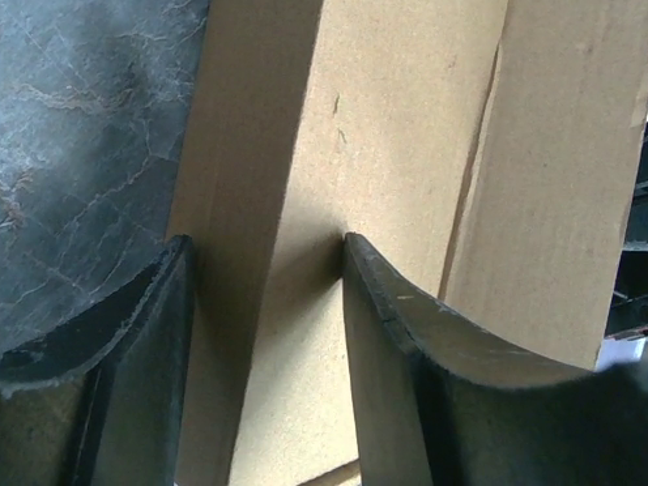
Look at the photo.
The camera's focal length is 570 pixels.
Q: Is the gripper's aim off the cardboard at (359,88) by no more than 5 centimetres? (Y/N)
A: Y
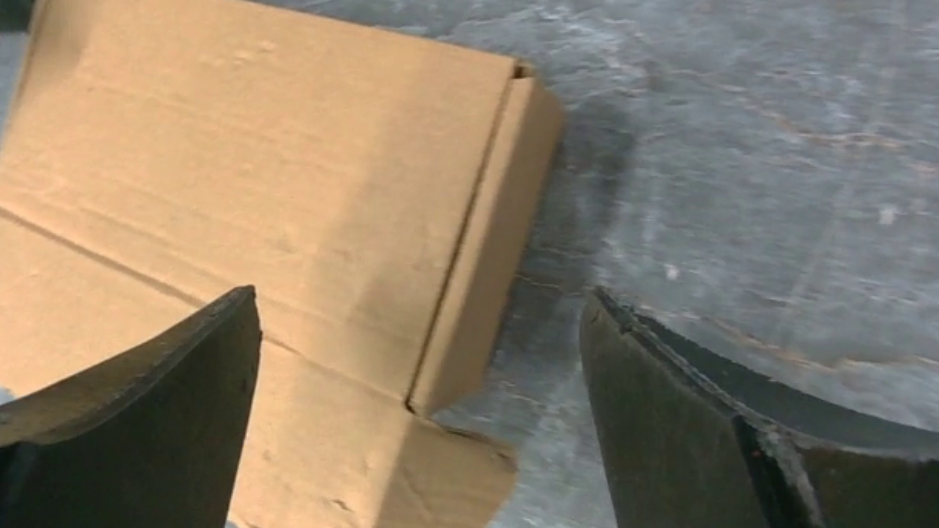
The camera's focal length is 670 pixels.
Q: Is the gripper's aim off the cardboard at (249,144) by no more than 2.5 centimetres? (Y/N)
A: N
